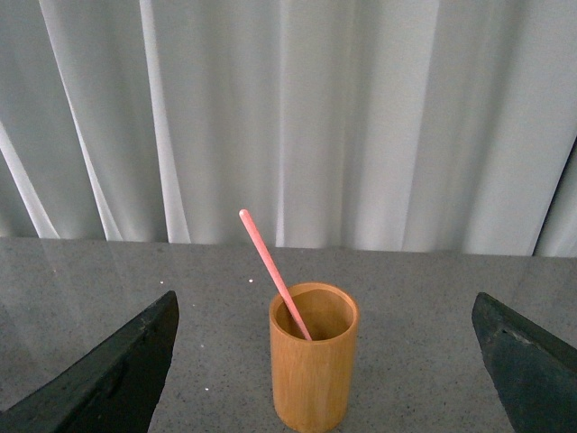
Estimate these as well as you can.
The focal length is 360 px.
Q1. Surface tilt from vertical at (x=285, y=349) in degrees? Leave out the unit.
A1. 1

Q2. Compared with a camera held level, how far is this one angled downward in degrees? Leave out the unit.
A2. 29

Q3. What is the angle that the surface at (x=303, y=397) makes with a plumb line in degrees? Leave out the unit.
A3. 1

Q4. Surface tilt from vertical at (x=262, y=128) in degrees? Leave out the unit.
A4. 4

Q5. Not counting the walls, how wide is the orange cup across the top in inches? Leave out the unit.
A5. 2.9

